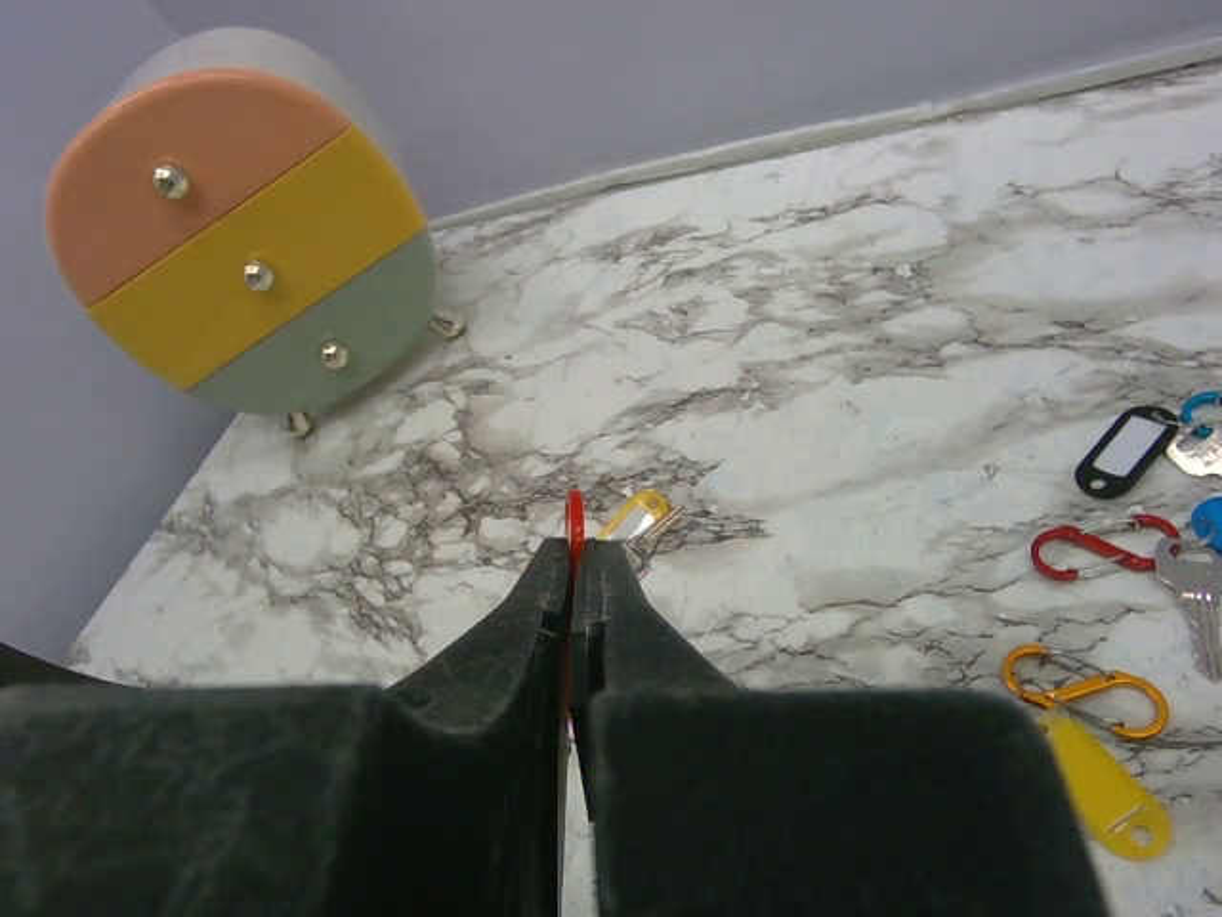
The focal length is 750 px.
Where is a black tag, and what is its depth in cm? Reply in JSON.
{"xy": [1138, 438], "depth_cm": 30.9}
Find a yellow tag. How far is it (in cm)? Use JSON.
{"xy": [1127, 820], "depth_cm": 23.9}
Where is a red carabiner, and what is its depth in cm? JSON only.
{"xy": [1089, 539], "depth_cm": 29.2}
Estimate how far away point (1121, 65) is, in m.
0.460
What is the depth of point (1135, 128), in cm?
42.2
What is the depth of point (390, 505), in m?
0.517
